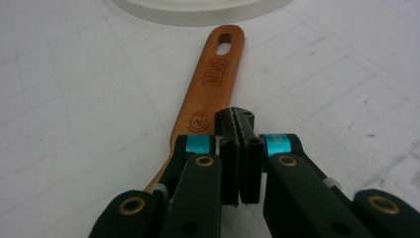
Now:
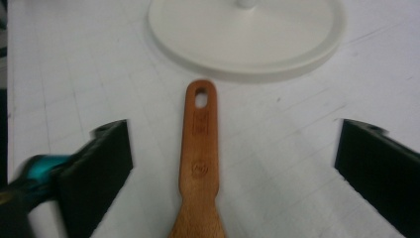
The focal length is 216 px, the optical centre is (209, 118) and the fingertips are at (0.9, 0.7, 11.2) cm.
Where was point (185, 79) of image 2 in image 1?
[139, 29]
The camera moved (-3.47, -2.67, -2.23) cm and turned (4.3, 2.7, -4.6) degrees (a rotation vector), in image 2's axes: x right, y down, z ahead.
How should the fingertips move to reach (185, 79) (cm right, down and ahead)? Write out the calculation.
In image 1: (139, 29)
Lens distortion: small
With the camera's turn undone = (139, 29) rotated by (-4.3, -2.7, 4.6) degrees = (136, 41)
Disparity in x = 136 - 185 = -49 px
Pixels from centre = 136 - 209 = -73 px
Depth = (focal length × move right - pixels from centre × move ahead) / disparity = (216 × (-3.47) - (-73) × (-2.23)) / (-49) = (-749.52 - 162.79) / (-49) = -912.31 / (-49) = 18.6 cm
Right of the camera = (x - centre x) × depth / focal length = (185 - 209) × 18.6 / 216 = -2.1 cm
Down from the camera = (y - centre y) × depth / focal length = (79 - 118) × 18.6 / 216 = -3.4 cm
Offset = (right, down, depth) - fingertips = (-2.1, -3.4, 18.6) - (0.9, 0.7, 11.2) = (-3.0, -4.1, 7.4) cm
Between the fingers? no
